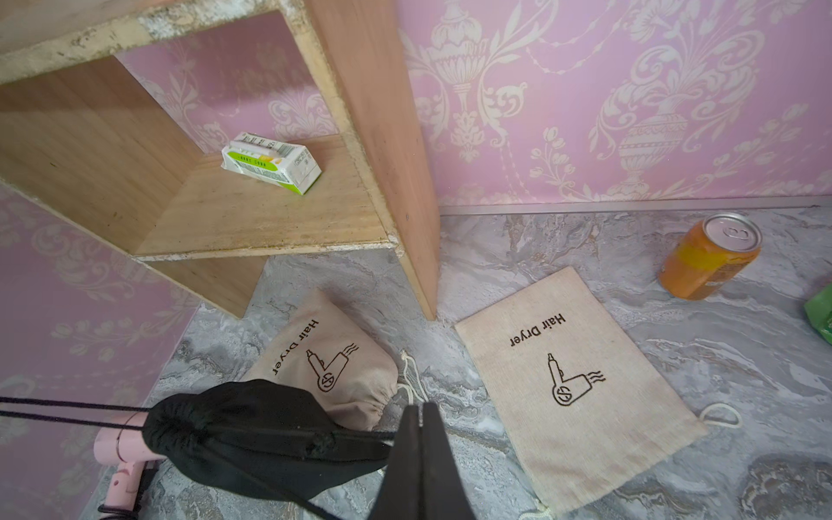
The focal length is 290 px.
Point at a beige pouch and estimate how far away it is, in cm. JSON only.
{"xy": [593, 416], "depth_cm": 37.2}
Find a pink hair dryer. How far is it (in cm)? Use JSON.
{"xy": [119, 448], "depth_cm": 42.1}
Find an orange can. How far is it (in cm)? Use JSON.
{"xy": [720, 244], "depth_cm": 33.7}
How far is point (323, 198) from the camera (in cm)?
37.6
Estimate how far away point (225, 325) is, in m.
0.58
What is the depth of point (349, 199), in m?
0.36
